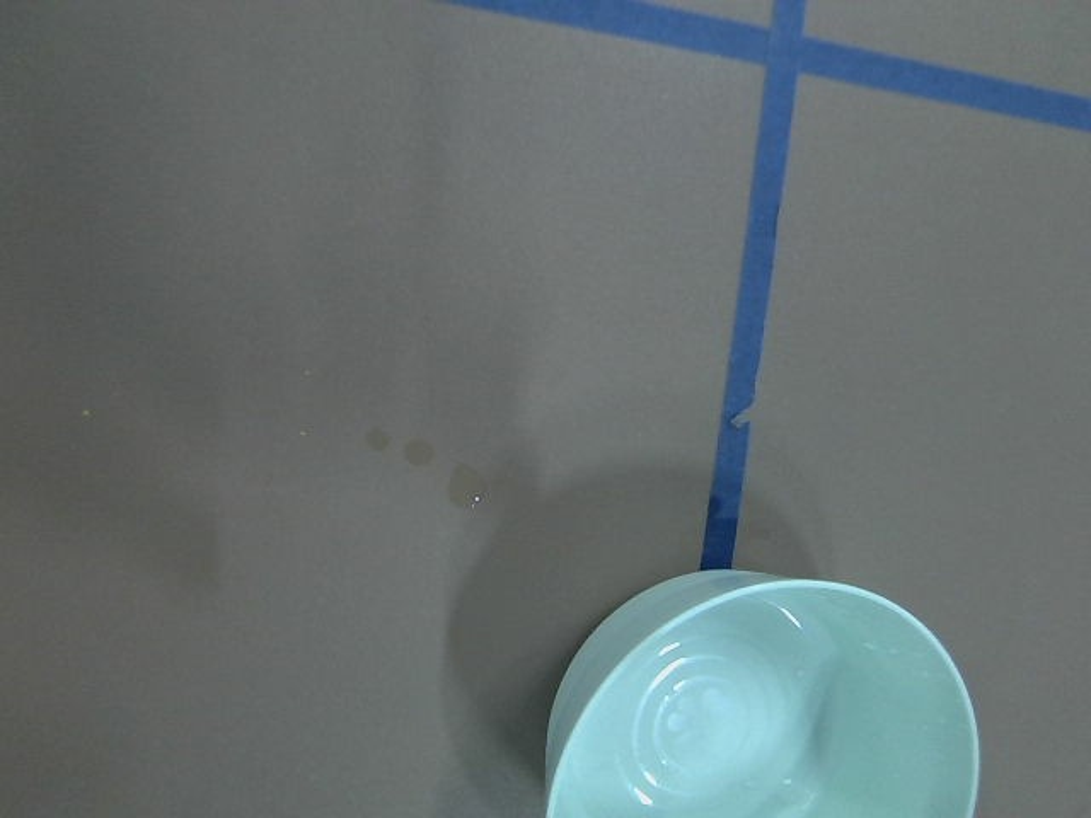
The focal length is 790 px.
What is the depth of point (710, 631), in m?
0.229
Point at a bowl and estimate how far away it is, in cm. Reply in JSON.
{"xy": [733, 694], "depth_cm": 23.4}
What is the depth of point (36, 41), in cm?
17.9
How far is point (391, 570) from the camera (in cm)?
21.2
